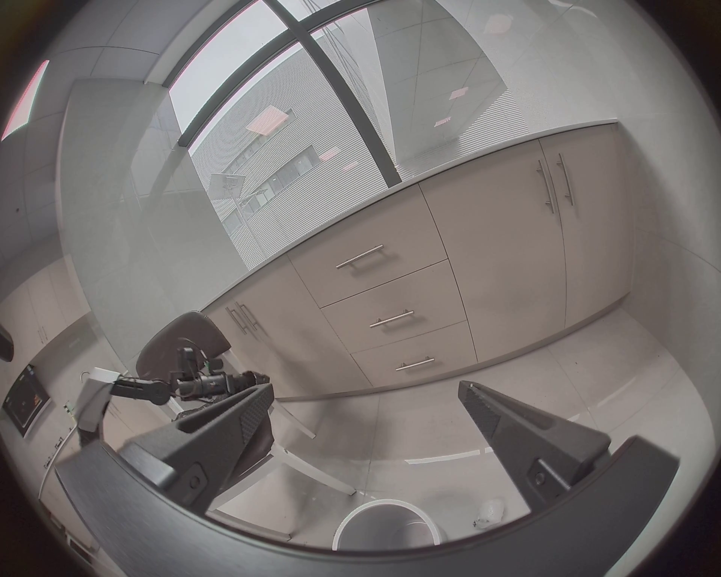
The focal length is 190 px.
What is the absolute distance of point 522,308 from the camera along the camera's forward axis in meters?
0.519

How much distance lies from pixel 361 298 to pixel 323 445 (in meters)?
0.733

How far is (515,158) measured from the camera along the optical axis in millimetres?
352

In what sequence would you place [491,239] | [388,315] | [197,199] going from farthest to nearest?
[197,199]
[388,315]
[491,239]

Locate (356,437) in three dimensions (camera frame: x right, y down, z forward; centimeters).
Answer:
(-1.7, 64.9, 72.5)

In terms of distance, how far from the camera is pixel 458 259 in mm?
502

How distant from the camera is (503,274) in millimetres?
491

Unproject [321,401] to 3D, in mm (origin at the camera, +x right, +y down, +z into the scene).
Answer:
(-228, 654, 1027)

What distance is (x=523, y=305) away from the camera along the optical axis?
1.686 feet

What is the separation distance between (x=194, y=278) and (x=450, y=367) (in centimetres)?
141.8

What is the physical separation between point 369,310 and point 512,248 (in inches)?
18.58

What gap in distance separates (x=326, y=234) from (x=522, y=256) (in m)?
0.575

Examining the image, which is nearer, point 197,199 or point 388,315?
point 388,315

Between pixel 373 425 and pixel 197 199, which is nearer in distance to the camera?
pixel 373 425

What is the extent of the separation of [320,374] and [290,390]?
0.288m

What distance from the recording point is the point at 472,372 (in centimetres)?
74.4

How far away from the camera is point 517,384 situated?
1.876 feet

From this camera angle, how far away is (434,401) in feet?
2.357

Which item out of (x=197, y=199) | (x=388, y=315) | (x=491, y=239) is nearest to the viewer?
(x=491, y=239)

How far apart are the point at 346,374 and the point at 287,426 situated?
1.872 feet

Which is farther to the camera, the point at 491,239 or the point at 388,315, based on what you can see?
the point at 388,315

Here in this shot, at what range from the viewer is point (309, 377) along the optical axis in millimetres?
870

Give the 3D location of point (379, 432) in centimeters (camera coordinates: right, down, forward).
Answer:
(7.7, 60.4, 70.9)
